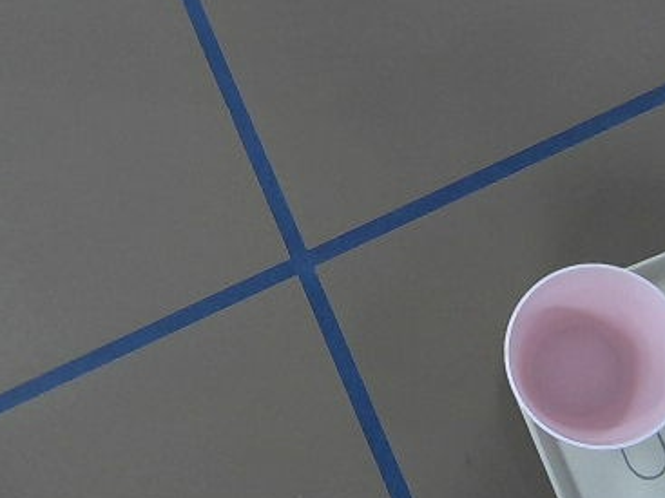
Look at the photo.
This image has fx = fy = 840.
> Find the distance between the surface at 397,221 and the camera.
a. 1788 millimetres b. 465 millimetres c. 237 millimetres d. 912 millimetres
b
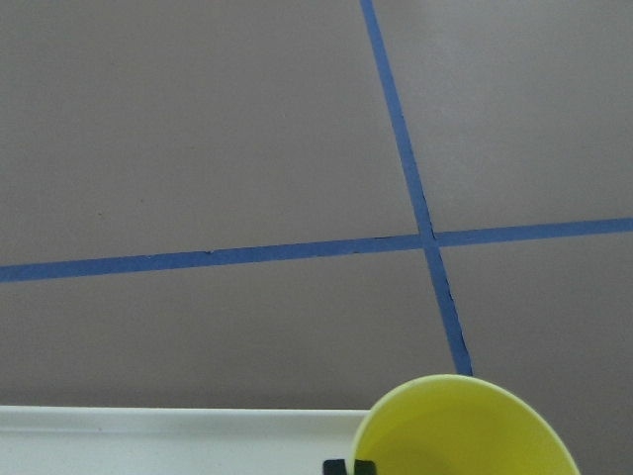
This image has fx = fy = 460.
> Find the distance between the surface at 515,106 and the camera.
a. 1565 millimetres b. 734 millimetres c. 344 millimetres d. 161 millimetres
c
